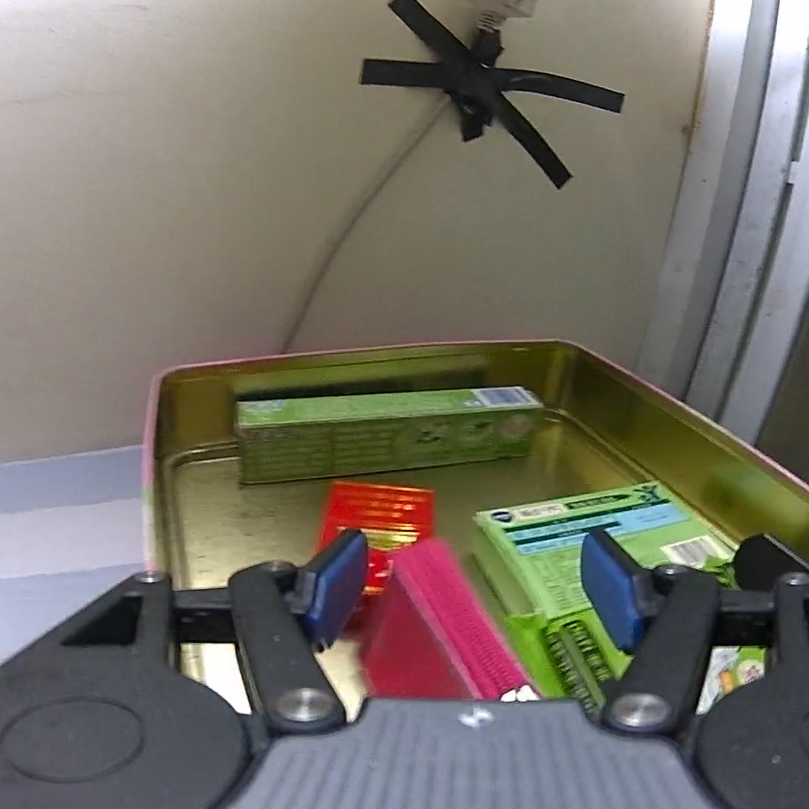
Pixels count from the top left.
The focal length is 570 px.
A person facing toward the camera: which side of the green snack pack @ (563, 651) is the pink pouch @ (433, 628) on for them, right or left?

right

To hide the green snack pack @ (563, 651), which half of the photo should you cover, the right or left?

right

